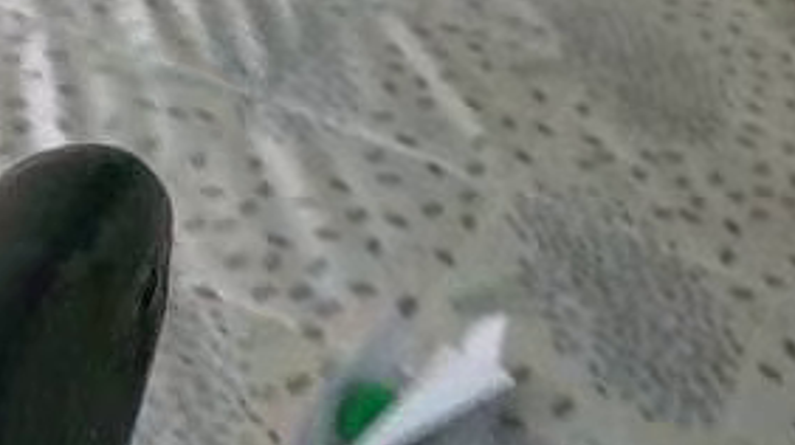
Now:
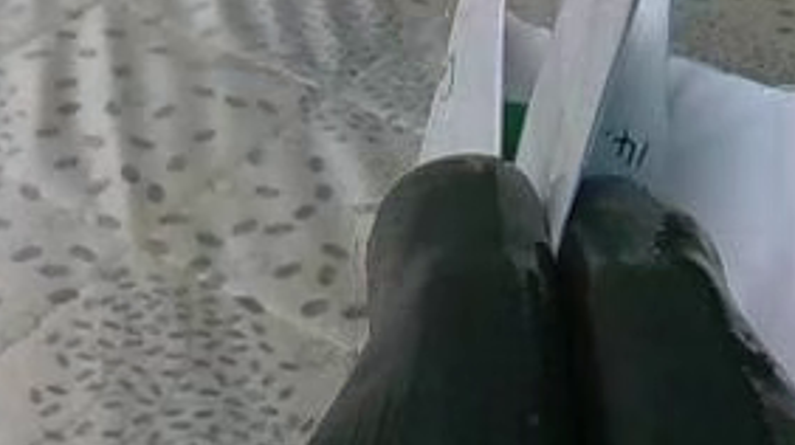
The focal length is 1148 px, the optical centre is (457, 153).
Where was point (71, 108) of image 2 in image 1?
[25, 126]
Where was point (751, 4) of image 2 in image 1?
out of view
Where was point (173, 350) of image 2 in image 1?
hidden
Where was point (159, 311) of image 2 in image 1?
hidden
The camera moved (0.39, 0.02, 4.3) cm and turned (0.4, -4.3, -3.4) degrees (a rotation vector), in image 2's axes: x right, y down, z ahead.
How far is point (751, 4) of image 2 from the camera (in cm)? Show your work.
Same point in image 1: out of view, so can't triangulate
Estimated depth ≈ 51.9 cm
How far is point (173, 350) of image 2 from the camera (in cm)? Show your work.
Same point in image 1: hidden, so can't triangulate
Estimated depth ≈ 31.5 cm
